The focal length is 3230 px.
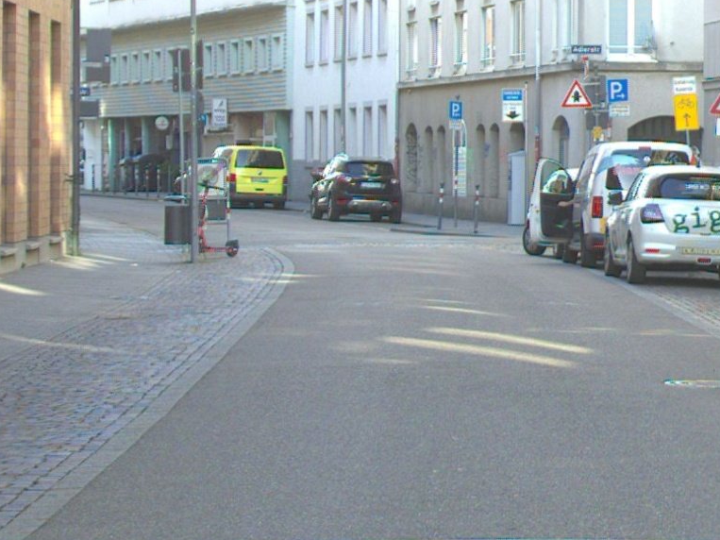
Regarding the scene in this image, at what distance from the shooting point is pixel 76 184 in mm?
47146

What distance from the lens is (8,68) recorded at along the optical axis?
132 ft

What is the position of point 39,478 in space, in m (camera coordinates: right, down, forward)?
(-1.53, 0.99, 15.63)

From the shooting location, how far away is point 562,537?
12786 mm

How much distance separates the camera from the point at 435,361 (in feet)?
75.1

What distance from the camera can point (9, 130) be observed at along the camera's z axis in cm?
4014

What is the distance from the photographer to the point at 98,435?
58.3 ft

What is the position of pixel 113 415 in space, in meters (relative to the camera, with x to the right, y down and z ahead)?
(-1.45, 0.85, 19.21)

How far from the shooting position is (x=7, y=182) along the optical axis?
39030 mm

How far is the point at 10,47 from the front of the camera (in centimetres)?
4014

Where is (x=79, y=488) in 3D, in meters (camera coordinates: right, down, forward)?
(-1.29, 1.00, 15.06)

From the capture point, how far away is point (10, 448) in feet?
56.5
